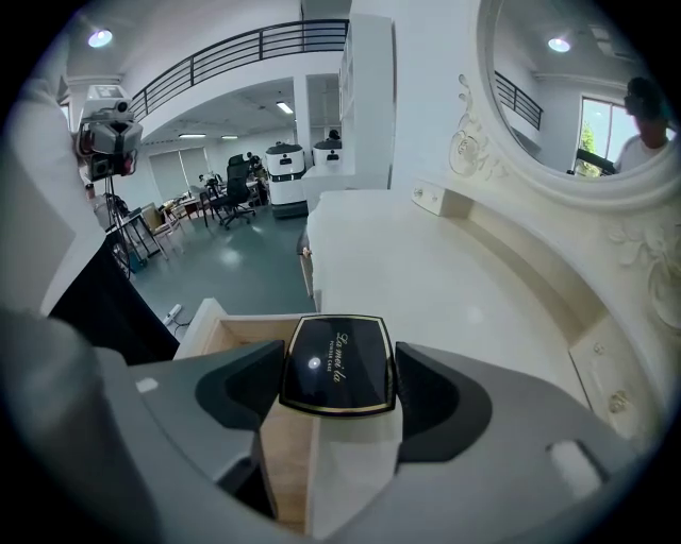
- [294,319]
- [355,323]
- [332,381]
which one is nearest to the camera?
[332,381]

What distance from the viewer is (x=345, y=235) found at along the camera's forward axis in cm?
30.8

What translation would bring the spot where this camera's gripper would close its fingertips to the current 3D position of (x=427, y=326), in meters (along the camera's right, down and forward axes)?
(0.097, 0.007, 0.041)

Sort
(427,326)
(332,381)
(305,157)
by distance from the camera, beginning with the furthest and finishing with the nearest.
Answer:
(305,157) → (427,326) → (332,381)

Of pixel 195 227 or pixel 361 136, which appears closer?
pixel 361 136

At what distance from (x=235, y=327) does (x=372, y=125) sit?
47.53 inches

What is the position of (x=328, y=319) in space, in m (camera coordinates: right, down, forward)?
(-0.008, 0.037, 0.114)

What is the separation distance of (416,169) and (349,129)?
1089 mm

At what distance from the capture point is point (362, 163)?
946 mm

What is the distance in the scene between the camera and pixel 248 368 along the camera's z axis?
6.8 cm

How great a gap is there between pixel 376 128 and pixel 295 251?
4.298ft

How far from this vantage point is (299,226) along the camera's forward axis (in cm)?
210.7

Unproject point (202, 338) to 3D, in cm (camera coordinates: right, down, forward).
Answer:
(-20.2, 10.3, 18.3)

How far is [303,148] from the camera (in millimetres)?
2360

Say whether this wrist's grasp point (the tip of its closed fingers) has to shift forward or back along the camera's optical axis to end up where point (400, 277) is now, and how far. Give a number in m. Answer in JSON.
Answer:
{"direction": "forward", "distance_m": 0.100}

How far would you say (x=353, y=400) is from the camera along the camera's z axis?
80mm

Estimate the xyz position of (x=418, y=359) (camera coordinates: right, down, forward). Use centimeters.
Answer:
(4.3, 4.9, 7.5)

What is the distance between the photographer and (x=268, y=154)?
1.803 meters

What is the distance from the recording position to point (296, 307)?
3.645 feet

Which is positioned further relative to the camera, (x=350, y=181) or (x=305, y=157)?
(x=305, y=157)

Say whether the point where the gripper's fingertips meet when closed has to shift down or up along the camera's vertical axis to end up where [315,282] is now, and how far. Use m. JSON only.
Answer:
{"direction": "up", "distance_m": 0.031}

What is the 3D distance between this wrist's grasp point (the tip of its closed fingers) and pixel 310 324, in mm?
20

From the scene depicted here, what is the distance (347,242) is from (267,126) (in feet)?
19.068

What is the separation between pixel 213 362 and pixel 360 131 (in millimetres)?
1197

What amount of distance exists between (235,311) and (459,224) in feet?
4.565

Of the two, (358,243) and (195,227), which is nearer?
(358,243)

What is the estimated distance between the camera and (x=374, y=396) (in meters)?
0.081
